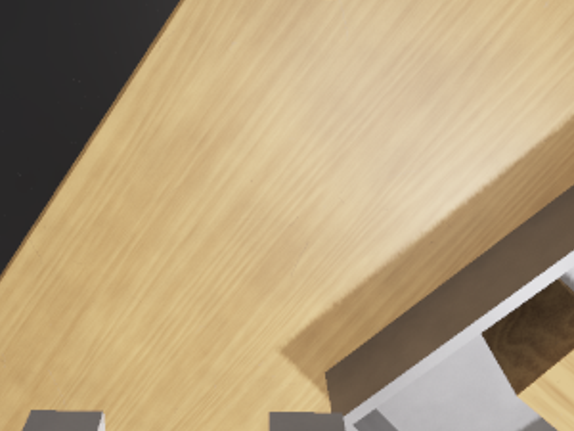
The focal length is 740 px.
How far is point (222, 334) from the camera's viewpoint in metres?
0.451

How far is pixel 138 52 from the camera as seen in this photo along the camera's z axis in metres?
1.059

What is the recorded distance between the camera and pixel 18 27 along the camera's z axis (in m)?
1.039

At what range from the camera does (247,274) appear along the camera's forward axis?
17.24 inches

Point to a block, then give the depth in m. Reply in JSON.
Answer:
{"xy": [573, 368], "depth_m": 0.377}

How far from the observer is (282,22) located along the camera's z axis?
391 mm

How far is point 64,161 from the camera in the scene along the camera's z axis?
110.5 cm

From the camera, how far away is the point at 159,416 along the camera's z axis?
47.0 cm

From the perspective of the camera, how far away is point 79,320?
443mm
